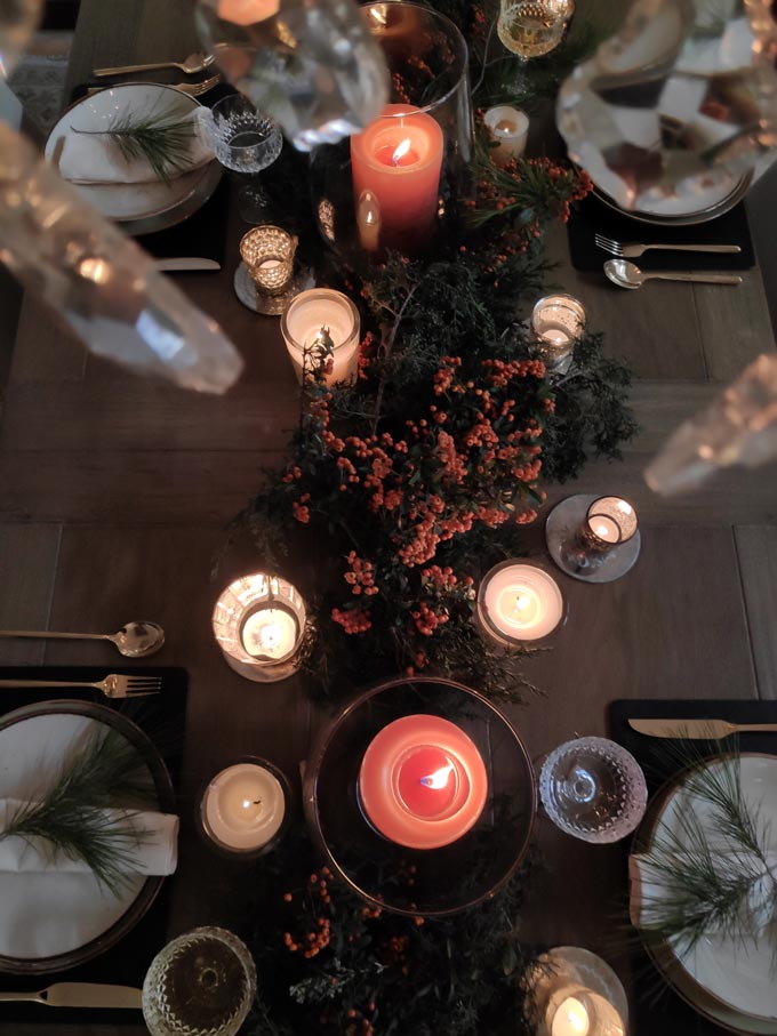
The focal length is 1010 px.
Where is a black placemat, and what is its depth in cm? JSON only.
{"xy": [651, 234], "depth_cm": 147.3}
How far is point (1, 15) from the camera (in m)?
0.79
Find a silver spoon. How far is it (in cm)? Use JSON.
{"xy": [639, 278], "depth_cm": 144.7}
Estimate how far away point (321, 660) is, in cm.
121.1
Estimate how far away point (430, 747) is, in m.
1.06
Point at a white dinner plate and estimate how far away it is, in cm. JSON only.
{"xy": [149, 194], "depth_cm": 145.6}
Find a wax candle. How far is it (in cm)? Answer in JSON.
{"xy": [400, 173], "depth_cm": 120.6}
